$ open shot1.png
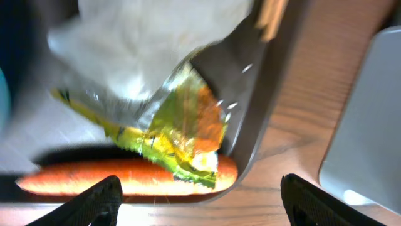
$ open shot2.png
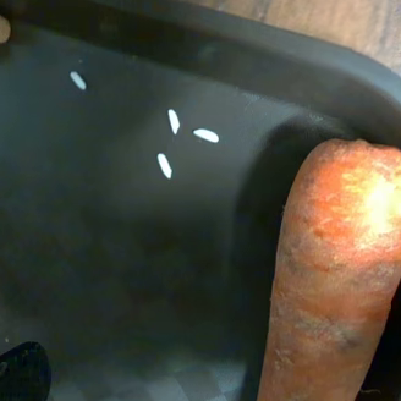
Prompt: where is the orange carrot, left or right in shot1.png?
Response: left

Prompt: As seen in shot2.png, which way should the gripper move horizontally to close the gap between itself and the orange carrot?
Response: right

